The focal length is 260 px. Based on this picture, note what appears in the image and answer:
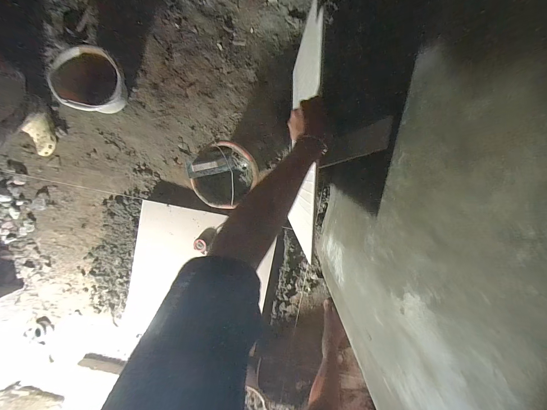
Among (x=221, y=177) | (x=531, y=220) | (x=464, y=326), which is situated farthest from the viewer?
(x=221, y=177)

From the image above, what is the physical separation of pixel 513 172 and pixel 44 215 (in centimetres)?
156.3

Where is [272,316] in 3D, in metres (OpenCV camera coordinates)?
(-0.007, 0.498, 1.156)

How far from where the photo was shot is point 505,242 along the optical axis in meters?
0.240

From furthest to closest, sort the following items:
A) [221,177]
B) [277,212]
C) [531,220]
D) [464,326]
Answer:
[277,212] → [221,177] → [464,326] → [531,220]

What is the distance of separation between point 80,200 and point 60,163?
0.181 metres

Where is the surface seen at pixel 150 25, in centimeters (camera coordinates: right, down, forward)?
(-51.3, -74.9, 104.3)

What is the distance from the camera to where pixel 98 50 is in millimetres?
939

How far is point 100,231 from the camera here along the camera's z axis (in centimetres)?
114.1

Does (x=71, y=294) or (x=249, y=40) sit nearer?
(x=249, y=40)

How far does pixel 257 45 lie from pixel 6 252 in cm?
145.8

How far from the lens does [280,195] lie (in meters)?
1.069

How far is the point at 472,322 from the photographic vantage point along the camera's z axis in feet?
0.848

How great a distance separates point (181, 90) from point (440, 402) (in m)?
1.195

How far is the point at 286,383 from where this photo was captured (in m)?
1.184

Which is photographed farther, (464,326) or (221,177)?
(221,177)

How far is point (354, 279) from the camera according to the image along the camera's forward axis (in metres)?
0.602

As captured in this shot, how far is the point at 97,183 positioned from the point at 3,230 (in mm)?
493

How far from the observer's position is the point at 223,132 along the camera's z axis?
1086 millimetres

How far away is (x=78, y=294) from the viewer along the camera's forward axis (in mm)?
1196

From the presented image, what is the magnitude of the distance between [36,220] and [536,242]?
5.301 ft

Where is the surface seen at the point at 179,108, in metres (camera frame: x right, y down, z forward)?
(-0.403, -0.414, 1.078)

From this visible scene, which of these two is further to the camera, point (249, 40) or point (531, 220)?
point (249, 40)
